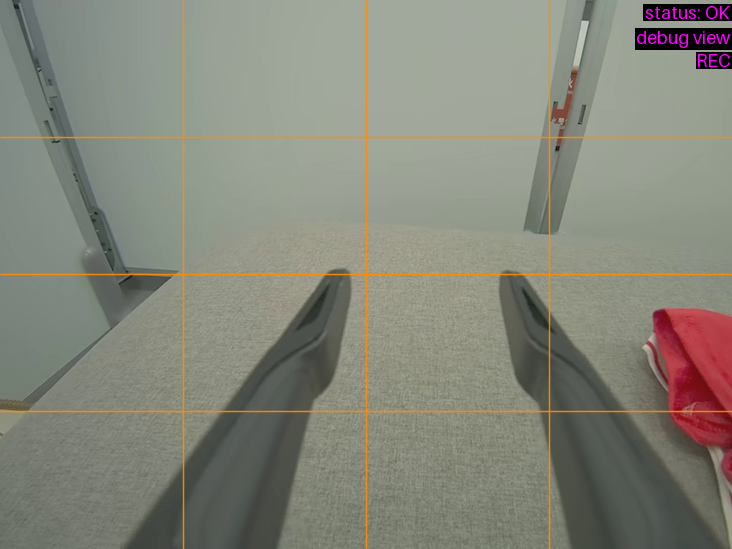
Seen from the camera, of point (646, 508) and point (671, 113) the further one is point (671, 113).
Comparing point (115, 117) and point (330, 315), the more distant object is point (115, 117).
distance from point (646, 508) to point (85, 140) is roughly one thousand sixty-three millimetres
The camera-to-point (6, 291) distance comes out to five hundred ninety millimetres.
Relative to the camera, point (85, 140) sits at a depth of eight hundred thirty-seven millimetres.
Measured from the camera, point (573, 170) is six hundred eighty-nine millimetres away.
